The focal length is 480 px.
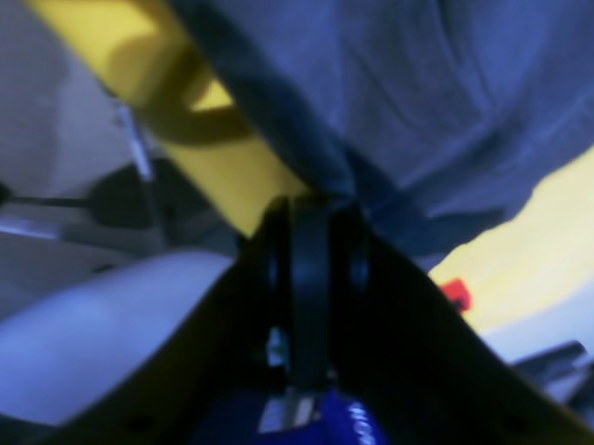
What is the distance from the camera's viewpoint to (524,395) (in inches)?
2.39

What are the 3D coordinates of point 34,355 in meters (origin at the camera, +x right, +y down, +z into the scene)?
(-0.324, 0.166, 0.598)

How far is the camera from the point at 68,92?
84.9cm

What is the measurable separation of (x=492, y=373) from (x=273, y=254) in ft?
0.153

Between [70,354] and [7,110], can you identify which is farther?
[7,110]

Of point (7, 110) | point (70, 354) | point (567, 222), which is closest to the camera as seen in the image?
point (567, 222)

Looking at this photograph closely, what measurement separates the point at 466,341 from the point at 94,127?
0.953 meters

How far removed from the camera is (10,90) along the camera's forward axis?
815mm

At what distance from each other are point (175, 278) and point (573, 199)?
479 mm

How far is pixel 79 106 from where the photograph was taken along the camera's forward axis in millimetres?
878

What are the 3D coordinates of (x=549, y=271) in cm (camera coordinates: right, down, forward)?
(12.8, 2.5, 23.5)

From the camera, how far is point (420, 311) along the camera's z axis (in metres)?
0.078

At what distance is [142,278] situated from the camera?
58.7cm

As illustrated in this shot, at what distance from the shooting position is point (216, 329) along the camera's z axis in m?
0.077

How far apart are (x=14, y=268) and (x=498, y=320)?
3.727 feet

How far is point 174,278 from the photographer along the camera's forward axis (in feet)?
1.940

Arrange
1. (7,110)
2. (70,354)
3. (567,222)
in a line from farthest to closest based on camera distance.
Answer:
1. (7,110)
2. (70,354)
3. (567,222)

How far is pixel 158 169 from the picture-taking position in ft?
3.085

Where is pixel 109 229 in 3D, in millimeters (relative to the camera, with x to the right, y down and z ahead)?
(-418, 19, 1096)

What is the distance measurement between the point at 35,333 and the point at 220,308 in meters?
0.595

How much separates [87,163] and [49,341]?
472mm
